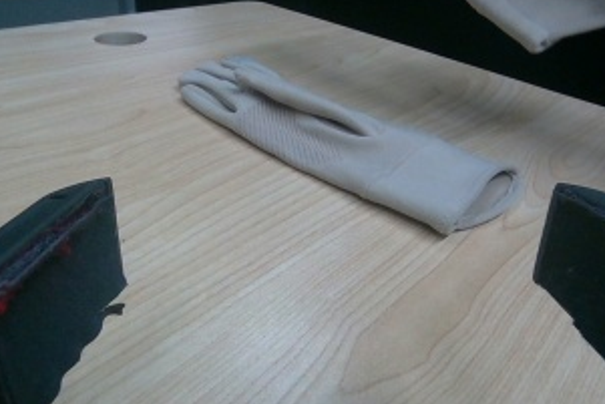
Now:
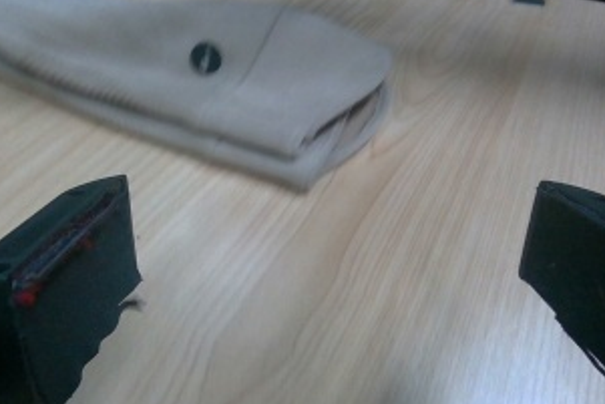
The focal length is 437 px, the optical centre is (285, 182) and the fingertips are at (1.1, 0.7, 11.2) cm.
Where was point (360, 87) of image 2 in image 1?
[494, 166]
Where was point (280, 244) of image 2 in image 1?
[419, 275]
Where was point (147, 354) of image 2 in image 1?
[301, 327]
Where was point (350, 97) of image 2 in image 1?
[484, 172]
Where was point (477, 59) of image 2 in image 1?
out of view
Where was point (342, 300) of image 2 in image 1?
[474, 331]
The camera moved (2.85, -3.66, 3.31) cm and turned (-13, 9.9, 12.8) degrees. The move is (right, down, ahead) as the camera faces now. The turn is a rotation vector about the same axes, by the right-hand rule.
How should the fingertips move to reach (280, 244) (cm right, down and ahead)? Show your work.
Match in image 1: (419, 275)
Lens distortion: small
With the camera's turn undone = (419, 275) rotated by (13, -9.9, -12.8) degrees = (344, 151)
Shift in y = 151 - 244 = -93 px
Pixels from centre = 151 - 182 = -31 px
Depth = (focal length × move down - pixels from centre × move ahead) / shift = (437 × (-3.66) - (-31) × 3.31) / (-93) = (-1599.42 - (-102.61)) / (-93) = -1496.81 / (-93) = 16.1 cm
Right of the camera = (x - centre x) × depth / focal length = (280 - 285) × 16.1 / 437 = -0.2 cm
Down from the camera = (y - centre y) × depth / focal length = (244 - 182) × 16.1 / 437 = 2.3 cm
From the fingertips = (right, down, depth) - fingertips = (-0.2, 2.3, 16.1) - (1.1, 0.7, 11.2) = (-1.3, 1.6, 4.9) cm
Is that point where the fingertips would close? no
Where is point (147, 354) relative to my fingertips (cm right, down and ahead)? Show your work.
Match in image 1: (301, 327)
Lens distortion: small
With the camera's turn undone = (301, 327) rotated by (13, -9.9, -12.8) degrees = (246, 225)
Shift in y = 225 - 354 = -129 px
Pixels from centre = 225 - 182 = 43 px
Depth = (focal length × move down - pixels from centre × move ahead) / shift = (437 × (-3.66) - 43 × 3.31) / (-129) = (-1599.42 - 142.33) / (-129) = -1741.75 / (-129) = 13.5 cm
Right of the camera = (x - centre x) × depth / focal length = (147 - 285) × 13.5 / 437 = -4.3 cm
Down from the camera = (y - centre y) × depth / focal length = (354 - 182) × 13.5 / 437 = 5.3 cm
From the fingertips = (right, down, depth) - fingertips = (-4.3, 5.3, 13.5) - (1.1, 0.7, 11.2) = (-5.4, 4.6, 2.3) cm
Is that point where the fingertips would close? no
